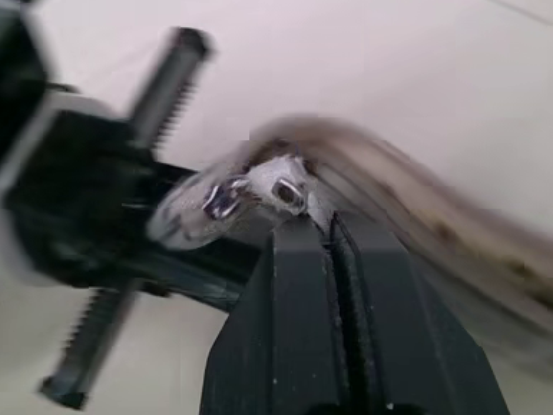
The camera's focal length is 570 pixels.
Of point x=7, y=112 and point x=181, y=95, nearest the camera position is point x=7, y=112.
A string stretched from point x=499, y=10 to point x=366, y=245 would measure 30 cm.
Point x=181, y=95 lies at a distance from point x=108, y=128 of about 4 cm.
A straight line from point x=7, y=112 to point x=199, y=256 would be 6 cm long.
